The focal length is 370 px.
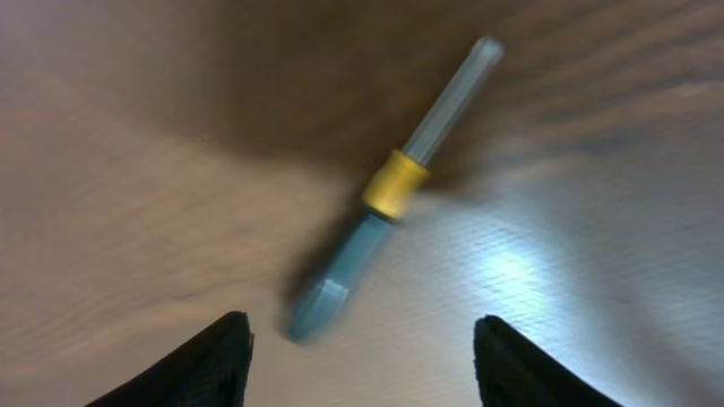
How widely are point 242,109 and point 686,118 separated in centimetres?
17.0

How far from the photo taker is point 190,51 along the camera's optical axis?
15.6cm

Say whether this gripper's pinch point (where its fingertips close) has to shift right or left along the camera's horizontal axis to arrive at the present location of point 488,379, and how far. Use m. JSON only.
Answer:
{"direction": "right", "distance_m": 0.030}

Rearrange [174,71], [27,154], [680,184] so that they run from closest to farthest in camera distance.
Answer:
1. [680,184]
2. [174,71]
3. [27,154]

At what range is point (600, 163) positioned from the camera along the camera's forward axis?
13.9cm

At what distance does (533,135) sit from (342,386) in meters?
0.150

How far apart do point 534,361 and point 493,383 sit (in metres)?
0.018

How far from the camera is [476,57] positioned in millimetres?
137

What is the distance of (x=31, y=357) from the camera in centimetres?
22.5

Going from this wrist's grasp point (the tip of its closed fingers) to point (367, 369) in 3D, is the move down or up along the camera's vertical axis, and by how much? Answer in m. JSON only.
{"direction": "down", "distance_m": 0.049}

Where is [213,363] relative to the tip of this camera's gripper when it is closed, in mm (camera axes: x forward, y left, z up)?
(-22, 29, 2)

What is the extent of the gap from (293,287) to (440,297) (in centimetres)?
7.0

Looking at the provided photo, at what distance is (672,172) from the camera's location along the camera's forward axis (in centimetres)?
13.5

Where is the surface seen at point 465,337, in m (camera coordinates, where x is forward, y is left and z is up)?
(0.169, -0.047, -0.062)

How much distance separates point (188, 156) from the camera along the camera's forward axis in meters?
0.169

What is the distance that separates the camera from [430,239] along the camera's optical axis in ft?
0.522

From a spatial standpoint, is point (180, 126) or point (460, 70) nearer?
point (460, 70)

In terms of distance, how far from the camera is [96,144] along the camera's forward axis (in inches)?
6.94

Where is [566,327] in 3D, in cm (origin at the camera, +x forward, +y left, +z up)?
(15.9, -8.8, -5.4)

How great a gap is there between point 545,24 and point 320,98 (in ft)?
0.288

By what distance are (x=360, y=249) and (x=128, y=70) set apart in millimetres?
131

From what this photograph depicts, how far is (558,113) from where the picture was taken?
13.7 cm

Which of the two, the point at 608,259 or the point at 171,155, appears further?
the point at 171,155

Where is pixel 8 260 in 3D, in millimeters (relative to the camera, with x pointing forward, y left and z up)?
(207, 203, -32)

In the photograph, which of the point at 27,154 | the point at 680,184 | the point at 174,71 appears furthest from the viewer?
the point at 27,154

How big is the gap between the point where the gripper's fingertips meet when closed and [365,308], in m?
0.080
